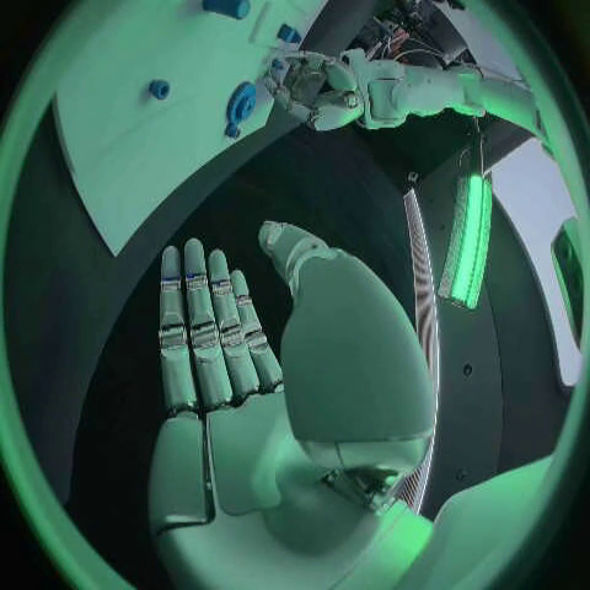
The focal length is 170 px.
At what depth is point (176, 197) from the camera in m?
0.217

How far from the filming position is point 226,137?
226mm

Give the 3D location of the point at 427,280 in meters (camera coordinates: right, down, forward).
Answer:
(1.896, -0.153, 1.832)

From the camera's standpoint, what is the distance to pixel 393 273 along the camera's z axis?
5.371 feet

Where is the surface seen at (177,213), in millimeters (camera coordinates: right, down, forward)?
(-202, -117, 242)

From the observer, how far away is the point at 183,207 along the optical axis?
25.1cm

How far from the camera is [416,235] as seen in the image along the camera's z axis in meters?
2.167

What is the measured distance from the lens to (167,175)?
156 millimetres

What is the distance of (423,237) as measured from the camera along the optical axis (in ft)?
6.612

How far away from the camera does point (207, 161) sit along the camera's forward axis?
221mm

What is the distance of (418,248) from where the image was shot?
208.2 cm

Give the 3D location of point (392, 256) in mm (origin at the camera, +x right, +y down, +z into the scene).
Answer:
(1196, -360, 1702)
